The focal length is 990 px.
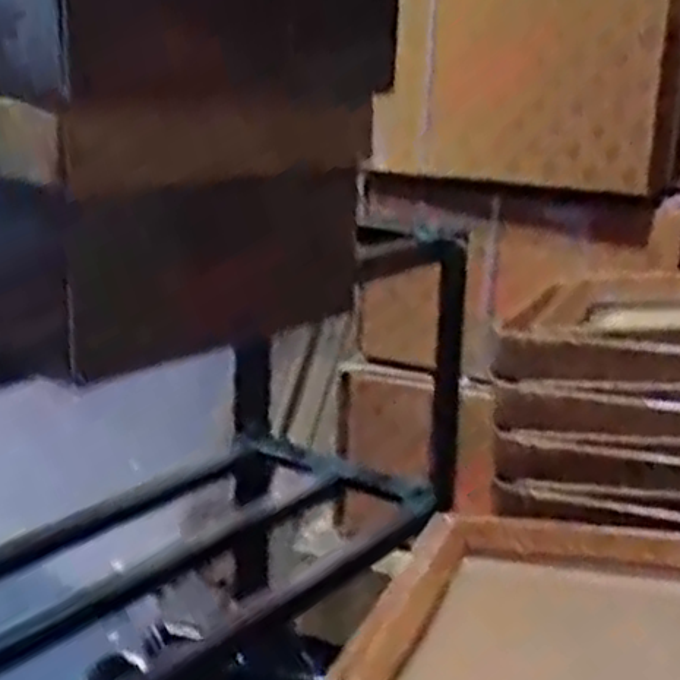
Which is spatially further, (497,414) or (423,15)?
(423,15)

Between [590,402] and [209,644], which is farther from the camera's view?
[209,644]

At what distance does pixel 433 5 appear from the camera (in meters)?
0.956

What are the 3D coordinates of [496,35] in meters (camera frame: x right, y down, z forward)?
(0.142, -0.276, 0.909)

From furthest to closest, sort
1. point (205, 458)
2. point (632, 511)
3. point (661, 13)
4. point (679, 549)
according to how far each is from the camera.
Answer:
point (205, 458), point (661, 13), point (632, 511), point (679, 549)

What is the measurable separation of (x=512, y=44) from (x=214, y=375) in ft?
1.367

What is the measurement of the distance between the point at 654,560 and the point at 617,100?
39.9cm

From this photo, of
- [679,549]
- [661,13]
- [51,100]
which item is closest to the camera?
[51,100]

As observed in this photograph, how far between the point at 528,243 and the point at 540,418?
387mm

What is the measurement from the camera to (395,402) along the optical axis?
3.713 feet

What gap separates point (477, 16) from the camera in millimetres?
917

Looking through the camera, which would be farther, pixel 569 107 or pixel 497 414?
pixel 569 107

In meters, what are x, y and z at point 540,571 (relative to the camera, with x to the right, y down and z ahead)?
(0.129, 0.148, 0.630)

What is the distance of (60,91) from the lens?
36.8 cm

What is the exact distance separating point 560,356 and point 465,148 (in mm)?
362

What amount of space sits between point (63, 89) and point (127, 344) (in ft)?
2.165

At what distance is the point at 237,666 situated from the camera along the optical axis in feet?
3.061

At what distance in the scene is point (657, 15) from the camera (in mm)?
821

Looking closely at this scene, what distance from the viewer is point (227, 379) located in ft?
3.162

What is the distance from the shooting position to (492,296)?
105.0 centimetres

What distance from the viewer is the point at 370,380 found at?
3.755 feet

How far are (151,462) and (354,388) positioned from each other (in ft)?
0.842

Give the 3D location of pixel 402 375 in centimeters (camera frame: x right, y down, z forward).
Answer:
(7.1, 4.0, 111.5)
